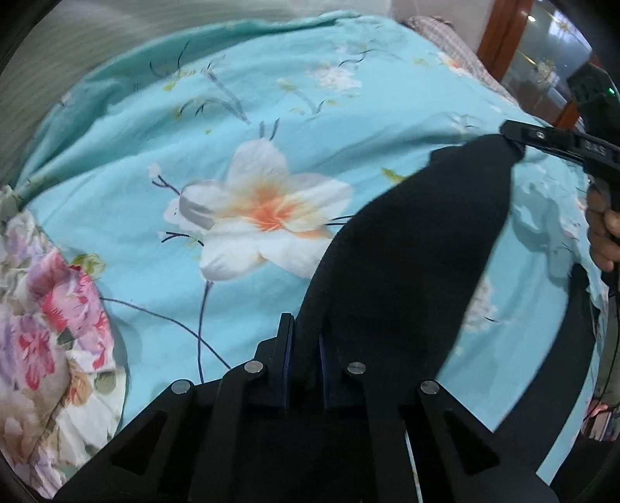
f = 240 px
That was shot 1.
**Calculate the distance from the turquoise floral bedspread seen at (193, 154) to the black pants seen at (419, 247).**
Around 15.5 cm, point to point.

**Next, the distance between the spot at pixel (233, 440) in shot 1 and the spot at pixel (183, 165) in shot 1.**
They're about 14.7 cm apart.

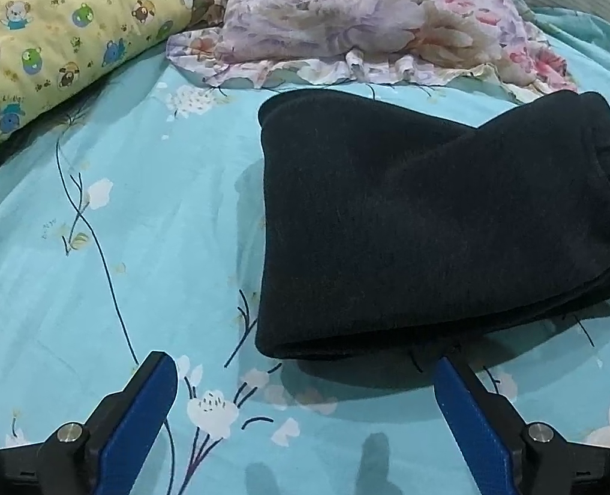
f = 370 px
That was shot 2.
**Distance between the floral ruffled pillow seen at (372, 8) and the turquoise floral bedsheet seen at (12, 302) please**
About 41.6 cm apart.

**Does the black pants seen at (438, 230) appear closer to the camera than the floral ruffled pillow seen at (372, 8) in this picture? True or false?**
True.

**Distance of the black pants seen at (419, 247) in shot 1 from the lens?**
It's about 13.6 cm away.

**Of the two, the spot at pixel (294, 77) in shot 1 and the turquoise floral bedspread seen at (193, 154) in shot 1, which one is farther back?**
The spot at pixel (294, 77) in shot 1 is more distant.

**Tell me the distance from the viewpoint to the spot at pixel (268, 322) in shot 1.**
It's 12.4 cm away.

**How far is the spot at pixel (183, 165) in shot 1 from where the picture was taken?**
I'd estimate 12.9 cm.

